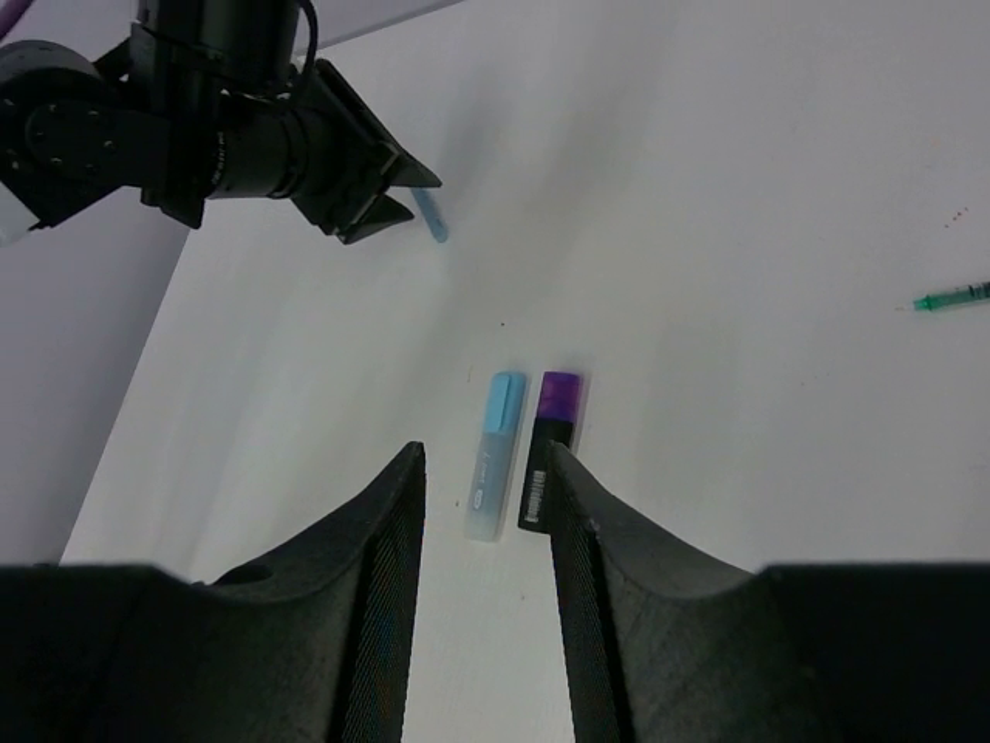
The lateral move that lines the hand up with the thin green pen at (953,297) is 24 cm to the right.
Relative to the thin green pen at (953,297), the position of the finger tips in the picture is lower.
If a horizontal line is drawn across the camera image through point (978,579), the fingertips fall above it.
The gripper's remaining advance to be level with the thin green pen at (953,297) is 14 cm.
